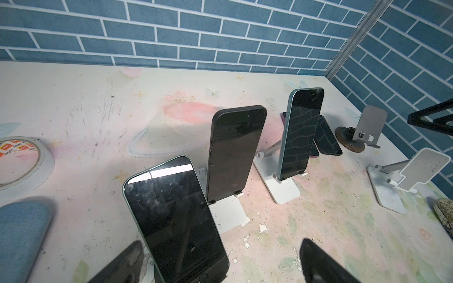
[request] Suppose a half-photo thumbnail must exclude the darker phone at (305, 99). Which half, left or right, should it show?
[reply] left
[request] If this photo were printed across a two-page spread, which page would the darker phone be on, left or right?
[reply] right
